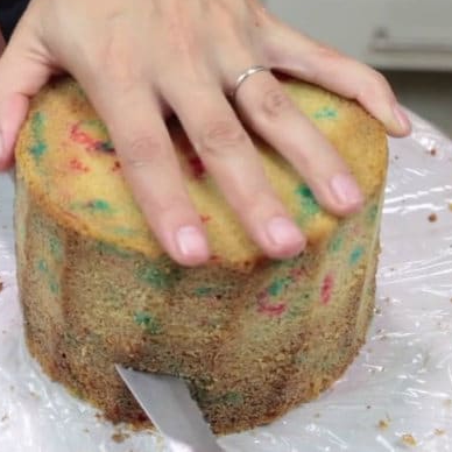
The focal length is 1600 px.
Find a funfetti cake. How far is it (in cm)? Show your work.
Pixel: (176, 306)
Edges: (19, 240), (372, 299)
Apparent size = √((372 - 19)² + (299 - 240)²) = 358 px
Physical size ≈ 15.0 cm
Depth = focal length × physical size / apparent size = 1600 × 15.0 / 358 = 67.0 cm
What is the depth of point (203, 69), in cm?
65.6
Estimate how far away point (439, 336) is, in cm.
72.8
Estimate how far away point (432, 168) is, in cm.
80.8
